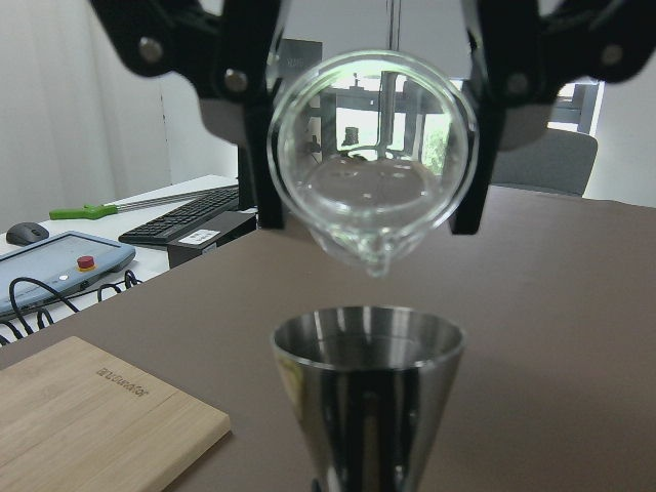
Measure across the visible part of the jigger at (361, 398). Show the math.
Real size ≈ 3.9 cm
Edges: (288, 398), (447, 398)
Apparent size = 447 - 288 = 159 px
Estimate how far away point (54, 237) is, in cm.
104.5
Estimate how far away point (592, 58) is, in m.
0.134
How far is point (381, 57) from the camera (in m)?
0.131
